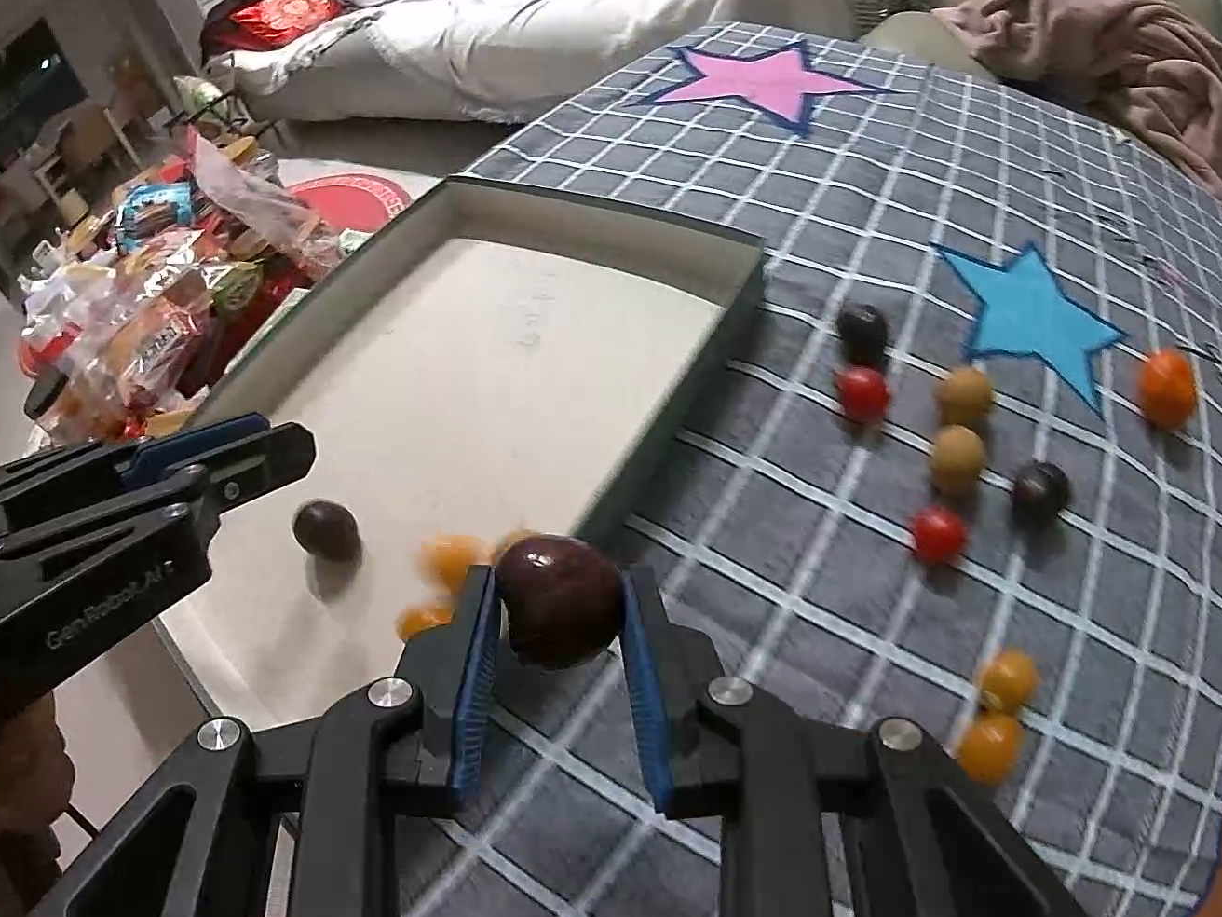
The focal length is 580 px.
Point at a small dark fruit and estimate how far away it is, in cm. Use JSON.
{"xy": [557, 584], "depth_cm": 10.5}
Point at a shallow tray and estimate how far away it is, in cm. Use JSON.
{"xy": [500, 365], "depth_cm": 27.1}
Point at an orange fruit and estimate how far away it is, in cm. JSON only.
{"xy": [986, 752], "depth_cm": 11.8}
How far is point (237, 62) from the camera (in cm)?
178.5
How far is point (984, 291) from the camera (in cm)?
23.3
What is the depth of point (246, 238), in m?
0.724
